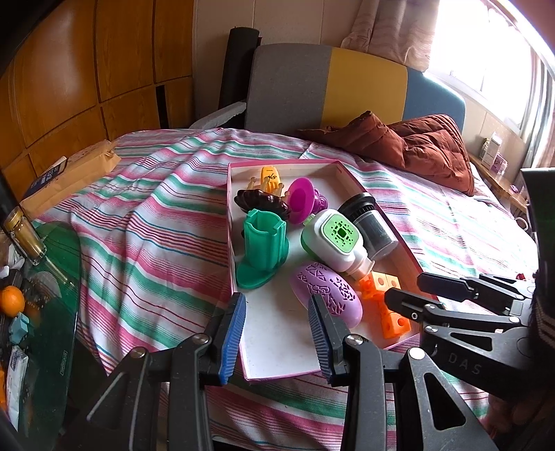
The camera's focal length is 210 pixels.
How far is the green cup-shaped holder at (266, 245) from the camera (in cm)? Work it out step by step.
Real size ≈ 6.9 cm
Edges: (258, 286), (270, 212)
Size in pixels = sqrt((270 - 258)^2 + (286 - 212)^2) = 75 px
Depth = focal length * real size / size in pixels = 210 * 6.9 / 75 = 19.3 cm
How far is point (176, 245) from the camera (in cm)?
23.3
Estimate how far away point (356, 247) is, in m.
0.190
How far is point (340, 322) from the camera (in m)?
0.089
